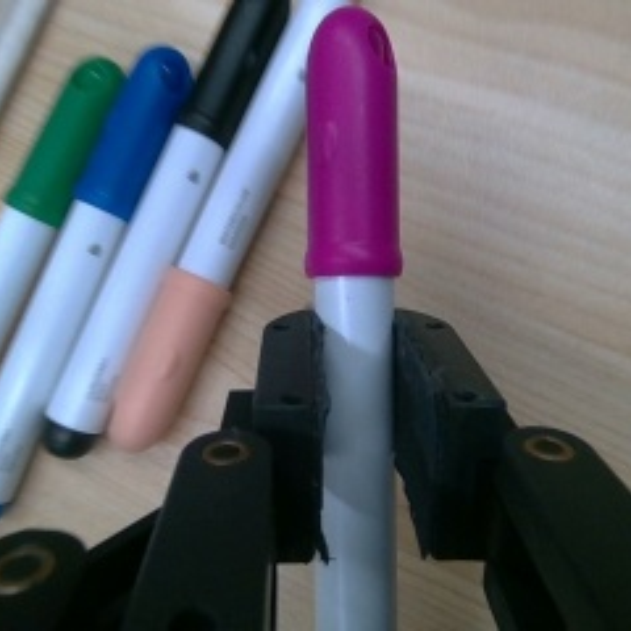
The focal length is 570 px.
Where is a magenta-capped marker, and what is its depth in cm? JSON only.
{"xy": [350, 69], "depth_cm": 9.6}
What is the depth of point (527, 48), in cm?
15.1
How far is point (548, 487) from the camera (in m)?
0.062
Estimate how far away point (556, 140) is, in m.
0.148
